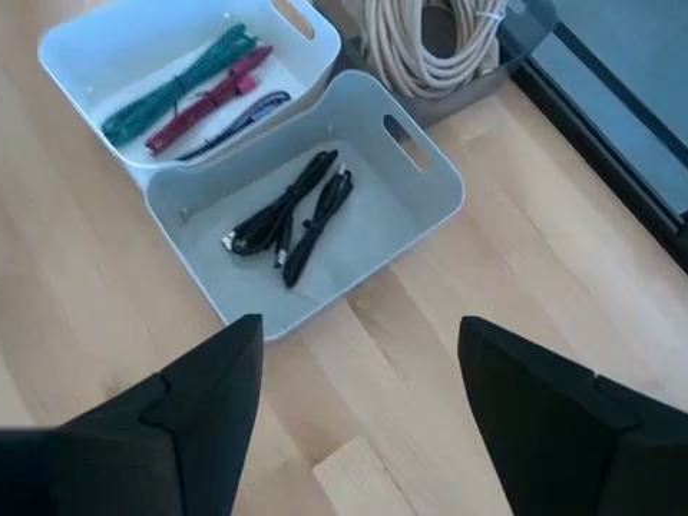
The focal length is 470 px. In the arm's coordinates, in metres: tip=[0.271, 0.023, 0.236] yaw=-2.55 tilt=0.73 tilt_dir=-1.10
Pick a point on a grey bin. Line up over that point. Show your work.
Grey bin: pixel (417, 215)
Going straight down, the gripper lands at: (301, 403)
Offset right in the image ≈ 0.095 m
Offset up in the image ≈ 0.154 m
Image right, in the arm's axes = (cos(yaw), sin(yaw)) = (cos(-2.55), sin(-2.55)) = (-0.830, -0.558)
Image up, in the arm's axes = (-sin(yaw), cos(yaw)) = (0.558, -0.830)
Move = offset right × image right + offset up × image up = 0.095 × (-0.830, -0.558) + 0.154 × (0.558, -0.830) = (0.007, -0.181) m
Goal = tip + move = (0.271, 0.023) + (0.007, -0.181) = (0.278, -0.158) m
Distance to move = √(0.007² + (-0.181)²) = 0.181 m
Lined up to begin with (within 0.02 m)? 0.181 ≥ 0.02, so no
